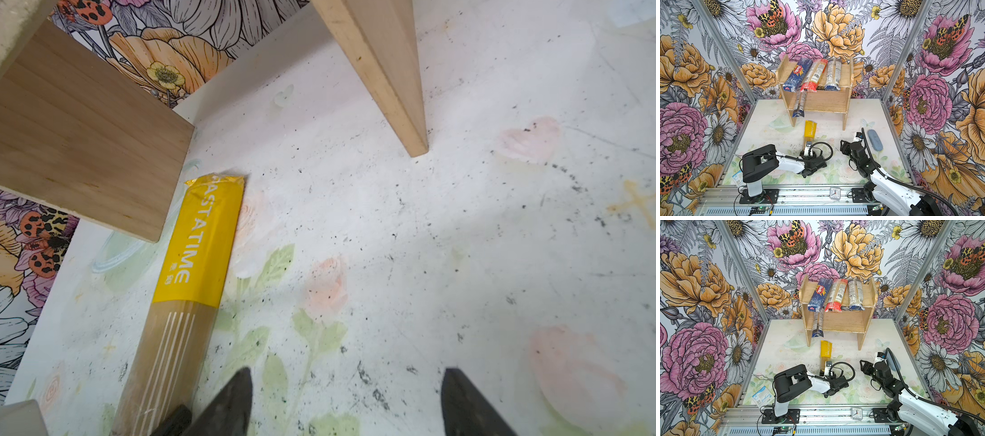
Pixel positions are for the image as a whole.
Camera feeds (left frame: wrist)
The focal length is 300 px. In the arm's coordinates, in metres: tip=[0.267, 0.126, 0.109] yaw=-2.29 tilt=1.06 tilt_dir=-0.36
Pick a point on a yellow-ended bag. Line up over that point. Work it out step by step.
Yellow-ended bag: at (185, 301)
Spot straight below the gripper: (443, 384)
Gap right in the image ≈ -0.219 m
Gap up in the image ≈ 0.065 m
Image right, in the arm's axes = (cos(yaw), sin(yaw)) = (cos(-2.29), sin(-2.29)) = (-0.659, -0.752)
Image up, in the arm's axes = (-sin(yaw), cos(yaw)) = (0.752, -0.659)
Move = gap right × image right + gap up × image up = -0.219 × (-0.659, -0.752) + 0.065 × (0.752, -0.659) = (0.193, 0.122) m
New position = tip + move = (0.267, 0.126) + (0.193, 0.122) = (0.460, 0.248) m
Length of the move = √(0.193² + 0.122²) = 0.228 m
Lined up before moving (within 0.02 m)? 0.228 ≥ 0.02, so no
